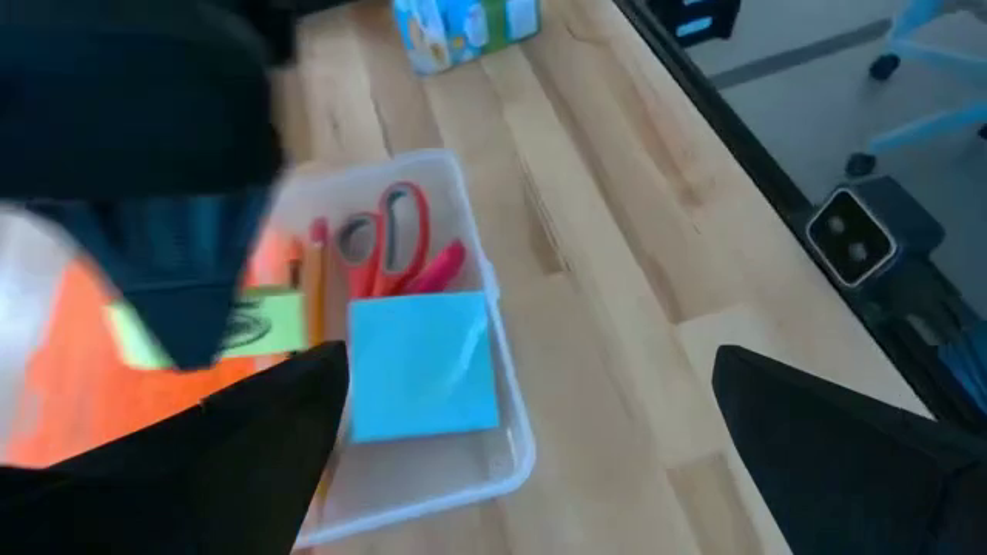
Q: Can you tell how far the light-blue notepad at column 420, row 367 is from the camera? (in centimetres) A rough figure will do.
A: around 27 cm
Q: How much do the fingers need to go left or right to get in line with the pink pen at column 440, row 265? (in centimetres) A rough figure will do.
A: left by 5 cm
Q: How far must the arm move sideways so the gripper is aligned with the light-blue notepad at column 420, row 367? (in centimetres) A rough figure will do.
A: left by 5 cm
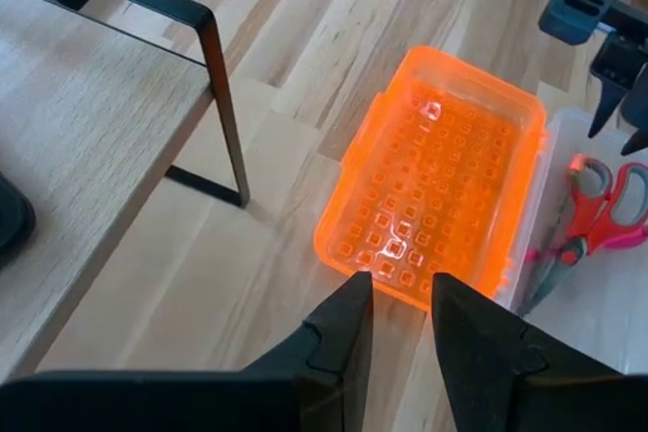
Q: Can you tell how far the pink pen at column 627, row 239 is from the camera? (in centimetres) A rough figure will do.
A: around 34 cm
Q: How much do the fingers need to go left or right to get in line with the pink pen at column 627, row 239? (in centimetres) A rough figure will do.
A: right by 21 cm
